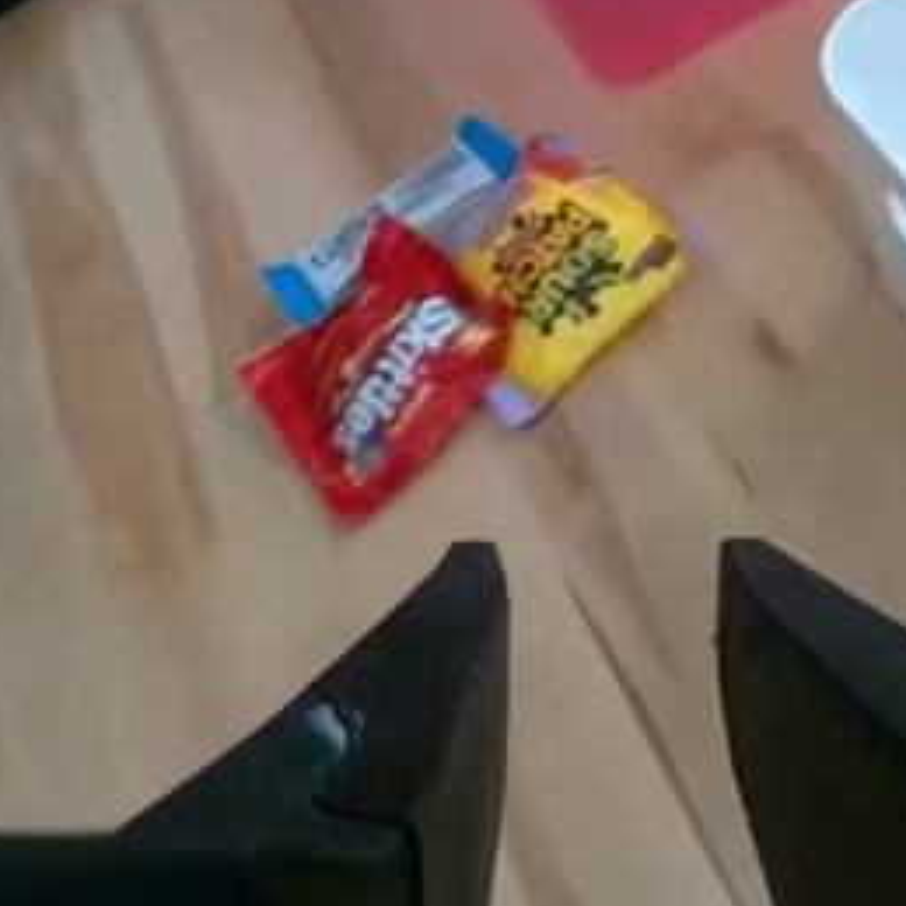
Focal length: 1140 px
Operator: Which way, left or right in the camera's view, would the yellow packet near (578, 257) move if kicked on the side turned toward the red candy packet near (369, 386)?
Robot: Right
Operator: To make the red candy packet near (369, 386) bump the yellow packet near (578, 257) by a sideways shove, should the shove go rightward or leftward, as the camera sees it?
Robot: Rightward
